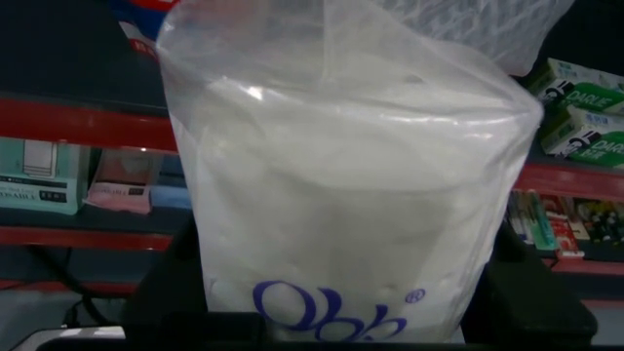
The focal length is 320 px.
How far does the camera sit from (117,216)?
0.65 meters

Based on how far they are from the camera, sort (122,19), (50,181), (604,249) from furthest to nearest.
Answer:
(604,249) → (50,181) → (122,19)

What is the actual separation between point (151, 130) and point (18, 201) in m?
0.51

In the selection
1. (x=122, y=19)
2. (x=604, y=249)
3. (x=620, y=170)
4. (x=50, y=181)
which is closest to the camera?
(x=122, y=19)

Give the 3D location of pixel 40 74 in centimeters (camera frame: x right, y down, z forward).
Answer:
(-24.1, -9.3, 29.4)

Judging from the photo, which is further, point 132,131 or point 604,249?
point 604,249

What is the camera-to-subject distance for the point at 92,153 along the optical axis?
25.61 inches

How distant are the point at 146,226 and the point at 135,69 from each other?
432 millimetres

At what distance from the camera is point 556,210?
87.7cm

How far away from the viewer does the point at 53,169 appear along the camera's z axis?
0.61 m

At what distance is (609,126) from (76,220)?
0.85m

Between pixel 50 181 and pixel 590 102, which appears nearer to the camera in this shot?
pixel 590 102

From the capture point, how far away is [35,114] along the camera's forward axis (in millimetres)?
293

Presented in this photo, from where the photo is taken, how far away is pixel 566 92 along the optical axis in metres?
0.39

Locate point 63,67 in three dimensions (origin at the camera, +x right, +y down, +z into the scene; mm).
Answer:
(-226, -102, 301)

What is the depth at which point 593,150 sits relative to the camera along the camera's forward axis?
1.226 feet

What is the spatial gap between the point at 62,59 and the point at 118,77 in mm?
52

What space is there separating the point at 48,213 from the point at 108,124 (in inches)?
18.39

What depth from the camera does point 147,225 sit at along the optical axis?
0.66 m

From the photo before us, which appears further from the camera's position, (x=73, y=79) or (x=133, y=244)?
(x=133, y=244)

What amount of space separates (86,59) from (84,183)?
1.375 feet

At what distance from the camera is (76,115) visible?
297mm

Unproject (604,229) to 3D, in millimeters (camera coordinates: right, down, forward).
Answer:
(827, 145, 886)
